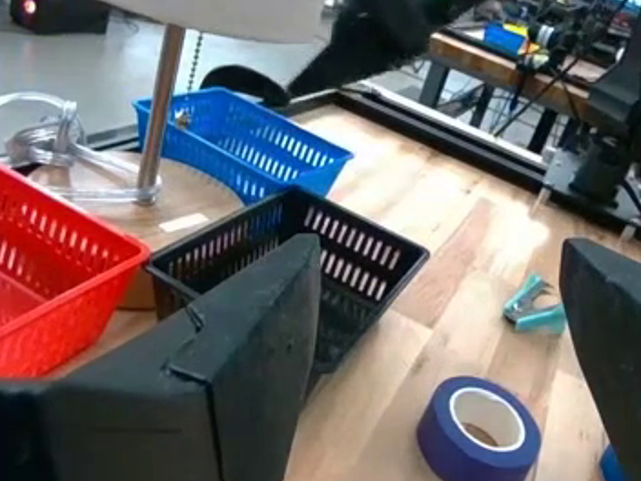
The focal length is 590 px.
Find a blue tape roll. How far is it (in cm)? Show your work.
Pixel: (478, 427)
Endpoints: (425, 412), (531, 465)
Apparent size = √((531 − 425)² + (465 − 412)²) = 119 px
Actual size ≈ 6.0 cm
Depth = focal length × actual size / apparent size = 590 × 6.0 / 119 = 29.7 cm
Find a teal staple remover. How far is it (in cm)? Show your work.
Pixel: (529, 317)
Endpoints: (516, 292), (561, 331)
Apparent size = √((561 − 516)² + (331 − 292)²) = 60 px
Actual size ≈ 4.8 cm
Depth = focal length × actual size / apparent size = 590 × 4.8 / 60 = 47.2 cm
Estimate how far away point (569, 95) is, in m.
1.721
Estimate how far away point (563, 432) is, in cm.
37.9
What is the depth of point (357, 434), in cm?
31.7
